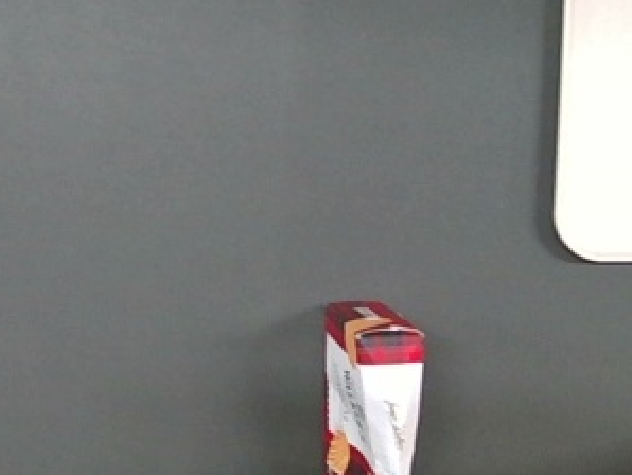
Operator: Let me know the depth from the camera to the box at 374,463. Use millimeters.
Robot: 510 millimeters
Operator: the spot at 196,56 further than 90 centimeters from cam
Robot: no
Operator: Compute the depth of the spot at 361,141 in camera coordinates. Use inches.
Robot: 23.3 inches
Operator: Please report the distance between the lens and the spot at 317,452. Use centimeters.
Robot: 60.8 centimeters
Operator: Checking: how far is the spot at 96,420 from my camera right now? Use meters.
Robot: 0.581 meters
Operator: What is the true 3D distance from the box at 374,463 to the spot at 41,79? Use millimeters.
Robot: 339 millimeters
